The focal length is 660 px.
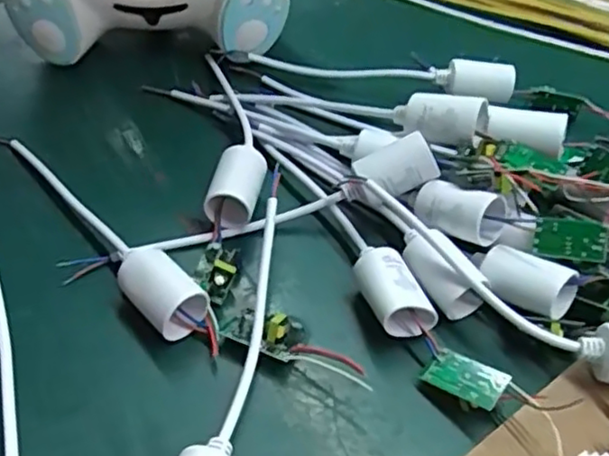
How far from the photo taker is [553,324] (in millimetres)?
323

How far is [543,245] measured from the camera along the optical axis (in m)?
0.35

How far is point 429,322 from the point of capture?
0.33 meters

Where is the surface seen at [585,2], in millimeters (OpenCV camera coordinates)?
(235, -189, 553)

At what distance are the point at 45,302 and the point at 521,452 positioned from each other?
0.24 meters

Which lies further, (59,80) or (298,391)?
(59,80)

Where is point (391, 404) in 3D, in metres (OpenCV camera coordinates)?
(0.042, 0.085, 0.318)

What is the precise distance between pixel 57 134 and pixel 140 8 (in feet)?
0.35

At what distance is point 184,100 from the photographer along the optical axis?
45.8 cm

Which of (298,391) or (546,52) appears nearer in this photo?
(298,391)

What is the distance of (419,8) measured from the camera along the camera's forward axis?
585 millimetres

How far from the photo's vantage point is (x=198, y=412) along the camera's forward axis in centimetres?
30.8

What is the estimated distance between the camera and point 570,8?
0.55 m

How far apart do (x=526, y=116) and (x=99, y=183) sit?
26.8 centimetres

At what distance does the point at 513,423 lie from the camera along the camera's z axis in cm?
30.6

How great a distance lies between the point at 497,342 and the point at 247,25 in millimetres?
276

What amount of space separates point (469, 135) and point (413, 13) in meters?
0.26

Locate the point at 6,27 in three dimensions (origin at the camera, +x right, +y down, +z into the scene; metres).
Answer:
(-0.235, -0.159, 0.524)

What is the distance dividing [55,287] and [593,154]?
1.002ft

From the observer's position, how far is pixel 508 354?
338 millimetres

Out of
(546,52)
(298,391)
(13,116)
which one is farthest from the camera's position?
(546,52)

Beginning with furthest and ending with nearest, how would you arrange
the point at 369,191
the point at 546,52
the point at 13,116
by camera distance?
the point at 546,52 → the point at 13,116 → the point at 369,191

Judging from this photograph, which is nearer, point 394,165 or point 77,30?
point 394,165
